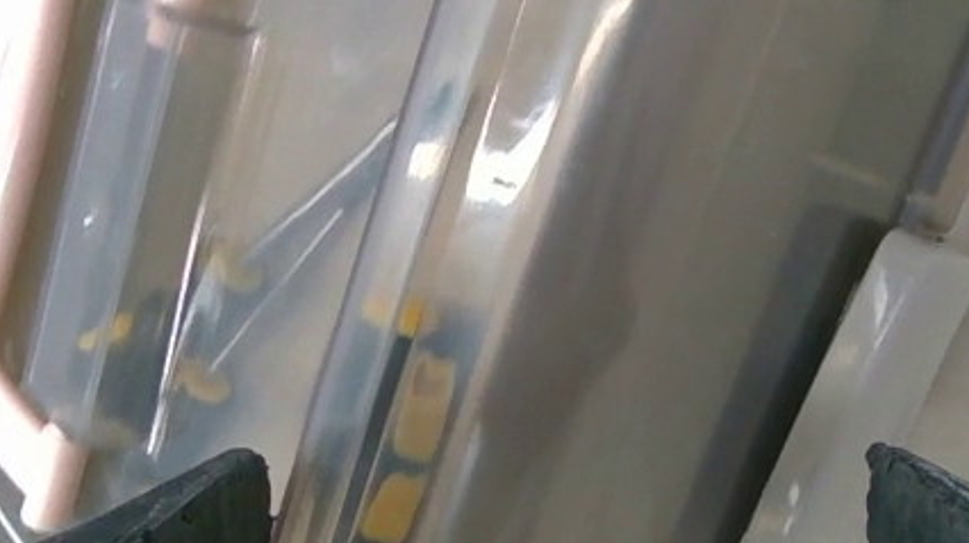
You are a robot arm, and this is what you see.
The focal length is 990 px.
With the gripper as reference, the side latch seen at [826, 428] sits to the right.
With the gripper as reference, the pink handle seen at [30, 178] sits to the left.
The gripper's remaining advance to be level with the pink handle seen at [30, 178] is 0.068 meters.
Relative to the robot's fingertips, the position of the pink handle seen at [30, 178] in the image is higher.
